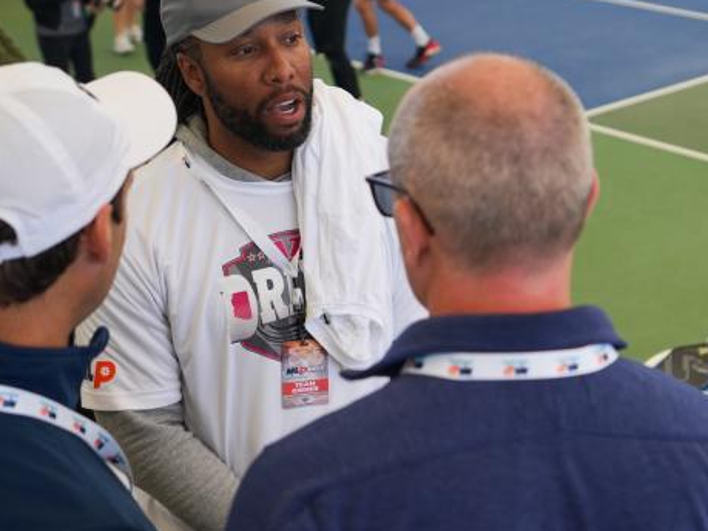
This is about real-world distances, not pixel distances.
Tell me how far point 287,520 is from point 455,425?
255mm

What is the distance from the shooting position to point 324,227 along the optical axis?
351 cm

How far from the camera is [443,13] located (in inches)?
614

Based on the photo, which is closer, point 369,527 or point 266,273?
point 369,527

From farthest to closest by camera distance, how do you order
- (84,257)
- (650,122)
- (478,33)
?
(478,33) > (650,122) > (84,257)

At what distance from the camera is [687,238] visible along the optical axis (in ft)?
30.1

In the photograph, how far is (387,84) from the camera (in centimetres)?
1304

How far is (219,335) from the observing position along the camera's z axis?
11.3 ft

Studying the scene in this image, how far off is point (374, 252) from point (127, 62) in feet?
36.9

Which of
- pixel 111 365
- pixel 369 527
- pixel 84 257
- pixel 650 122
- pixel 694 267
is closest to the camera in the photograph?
pixel 369 527

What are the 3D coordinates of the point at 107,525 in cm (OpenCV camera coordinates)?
(-35, 37, 208)

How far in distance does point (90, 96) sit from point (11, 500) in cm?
68

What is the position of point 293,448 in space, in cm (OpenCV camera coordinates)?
(-8, 25, 196)

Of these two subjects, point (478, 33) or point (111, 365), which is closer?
point (111, 365)

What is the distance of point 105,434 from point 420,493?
65 centimetres

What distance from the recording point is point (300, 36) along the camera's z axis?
12.6 ft

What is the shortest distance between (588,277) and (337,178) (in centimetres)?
541

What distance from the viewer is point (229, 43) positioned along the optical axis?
12.2ft

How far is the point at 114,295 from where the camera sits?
342cm

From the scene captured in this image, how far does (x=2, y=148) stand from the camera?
86.1 inches

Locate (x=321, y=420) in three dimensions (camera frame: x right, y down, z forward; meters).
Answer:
(-0.04, 0.21, 1.97)

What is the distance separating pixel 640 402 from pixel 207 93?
201 centimetres

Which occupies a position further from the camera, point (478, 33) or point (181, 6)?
point (478, 33)
